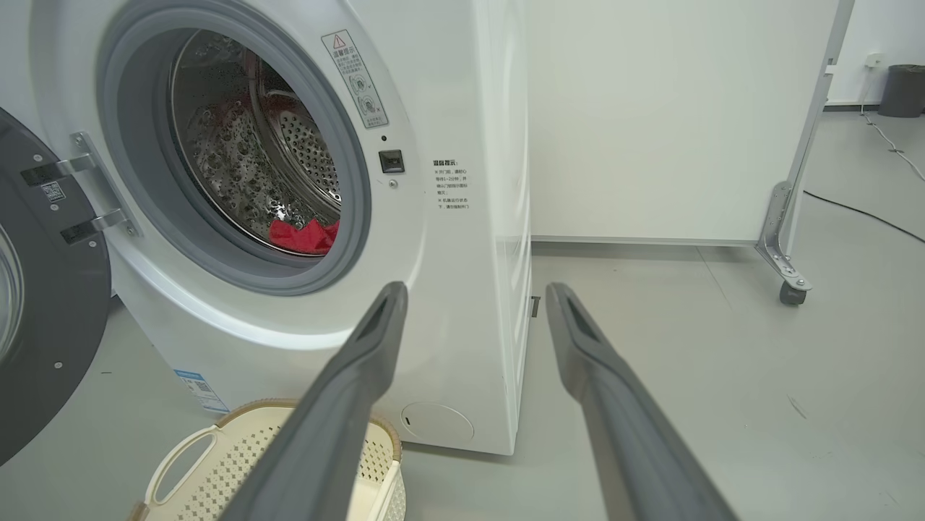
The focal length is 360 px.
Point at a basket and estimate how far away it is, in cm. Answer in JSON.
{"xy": [242, 433], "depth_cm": 48.7}
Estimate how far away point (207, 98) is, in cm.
53.7
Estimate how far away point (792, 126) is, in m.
0.675
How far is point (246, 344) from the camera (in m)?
0.483
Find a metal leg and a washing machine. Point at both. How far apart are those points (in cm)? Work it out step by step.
Metal leg: pixel (795, 288), depth ≈ 70.8 cm
Washing machine: pixel (284, 138), depth ≈ 72.3 cm
Offset across the image ≈ 109.5 cm
Depth offset = 72.3 - 70.8 = 1.5 cm
Total distance = sqrt(offset across the image^2 + depth offset^2) = sqrt(109.5^2 + 1.5^2) = 109.5 cm
